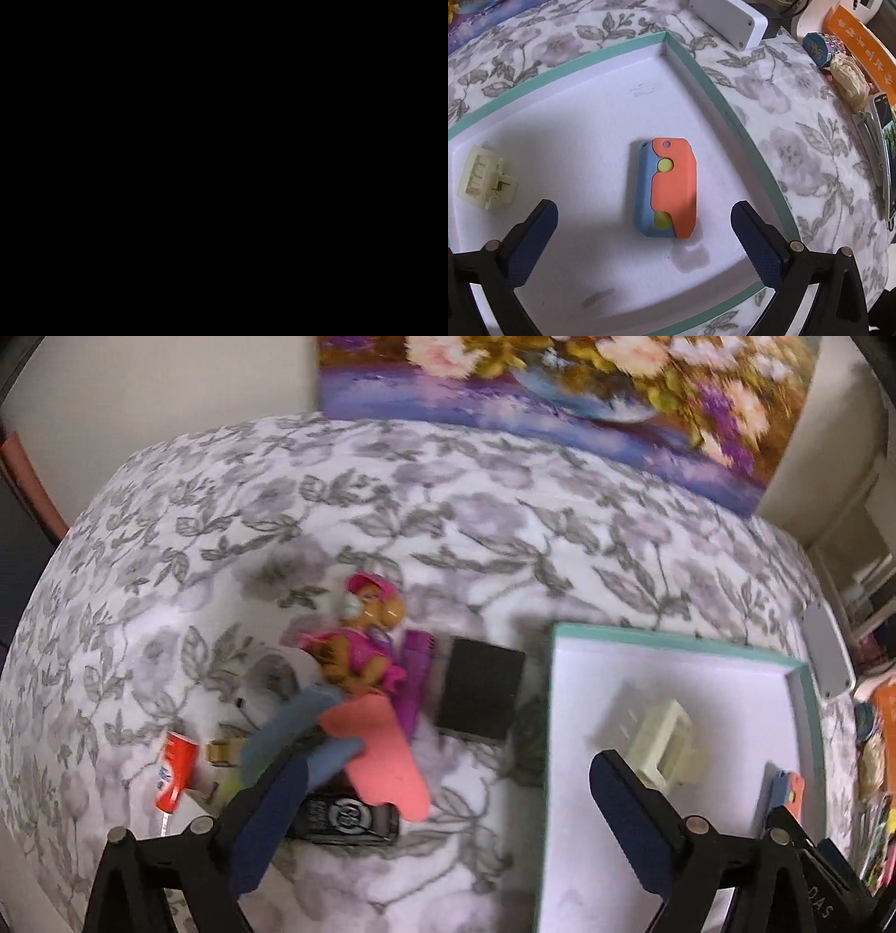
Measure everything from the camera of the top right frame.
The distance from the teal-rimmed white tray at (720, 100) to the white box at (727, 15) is 5.2 inches.
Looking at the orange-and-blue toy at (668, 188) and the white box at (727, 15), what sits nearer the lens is the orange-and-blue toy.
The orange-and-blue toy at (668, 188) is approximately 1.6 inches in width.
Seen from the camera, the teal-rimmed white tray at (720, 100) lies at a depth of 6.2 inches.
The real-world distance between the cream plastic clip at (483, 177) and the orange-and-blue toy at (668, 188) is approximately 6.0 inches.
